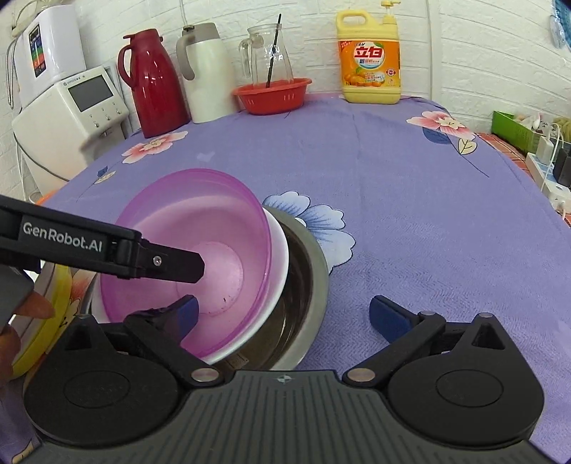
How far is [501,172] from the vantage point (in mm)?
245

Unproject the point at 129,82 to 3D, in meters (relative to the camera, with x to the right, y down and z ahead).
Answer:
(-0.395, -0.380, 0.509)

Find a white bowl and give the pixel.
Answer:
(278, 257)

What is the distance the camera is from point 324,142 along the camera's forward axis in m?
0.364

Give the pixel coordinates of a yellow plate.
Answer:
(54, 321)

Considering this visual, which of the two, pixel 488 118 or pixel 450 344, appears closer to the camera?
pixel 450 344

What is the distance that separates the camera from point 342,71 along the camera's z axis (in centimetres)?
52.9

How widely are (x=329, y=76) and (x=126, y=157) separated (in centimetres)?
54.3

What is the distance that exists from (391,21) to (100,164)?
0.748 metres

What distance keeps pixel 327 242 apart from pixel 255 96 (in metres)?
0.440

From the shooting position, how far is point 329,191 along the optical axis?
25.7 centimetres

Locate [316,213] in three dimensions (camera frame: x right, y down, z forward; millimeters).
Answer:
(27, -17, 233)

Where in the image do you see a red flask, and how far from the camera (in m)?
(153, 93), 0.549 m

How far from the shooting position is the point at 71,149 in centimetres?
57.9

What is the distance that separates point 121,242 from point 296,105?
0.547 meters

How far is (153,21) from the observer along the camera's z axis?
21.00 inches

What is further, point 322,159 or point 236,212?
point 322,159

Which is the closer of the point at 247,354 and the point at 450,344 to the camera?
the point at 450,344

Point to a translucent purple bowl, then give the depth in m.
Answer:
[186,221], 0.149 m

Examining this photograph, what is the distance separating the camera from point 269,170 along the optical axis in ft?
1.034

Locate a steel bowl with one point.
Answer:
(307, 286)

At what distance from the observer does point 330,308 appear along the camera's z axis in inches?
6.13
